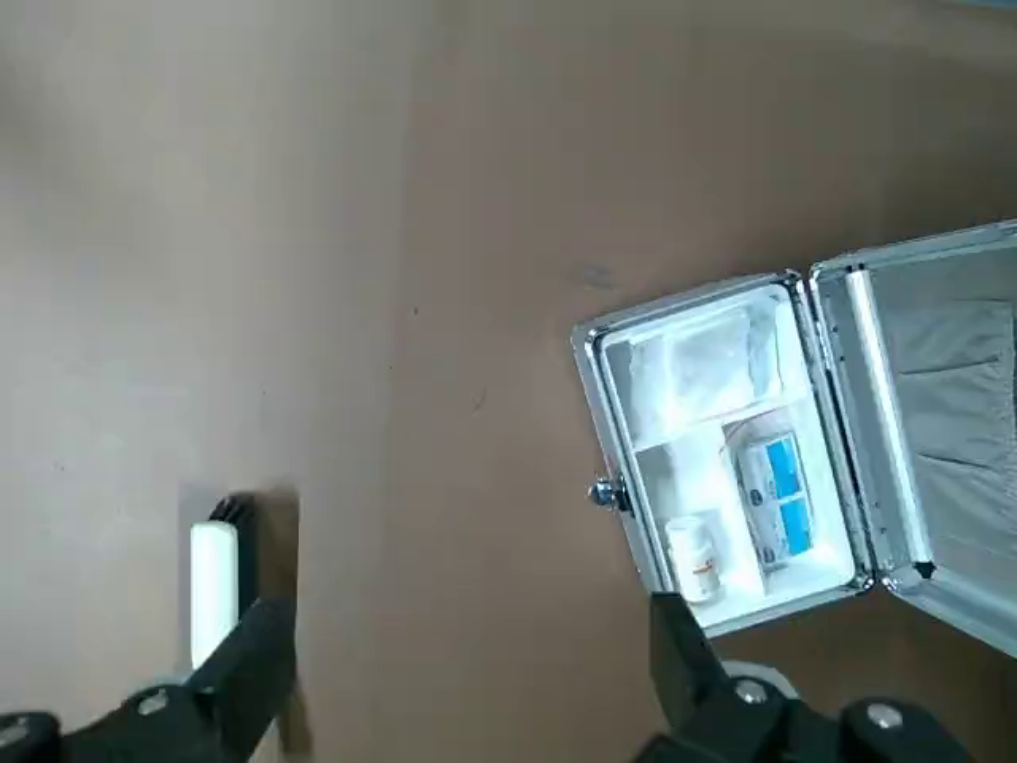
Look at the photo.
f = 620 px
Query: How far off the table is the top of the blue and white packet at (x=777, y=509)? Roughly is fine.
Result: It reaches 92 millimetres.
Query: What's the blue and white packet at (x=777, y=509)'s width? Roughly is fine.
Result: Best guess: 49 millimetres.
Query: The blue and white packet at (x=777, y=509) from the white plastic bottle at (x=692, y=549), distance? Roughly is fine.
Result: About 78 millimetres.
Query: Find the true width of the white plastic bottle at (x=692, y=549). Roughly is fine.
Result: 33 millimetres or so.
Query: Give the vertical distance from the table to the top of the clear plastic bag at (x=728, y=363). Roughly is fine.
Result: It reaches 111 millimetres.
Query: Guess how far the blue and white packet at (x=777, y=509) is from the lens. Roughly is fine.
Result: Roughly 479 millimetres.
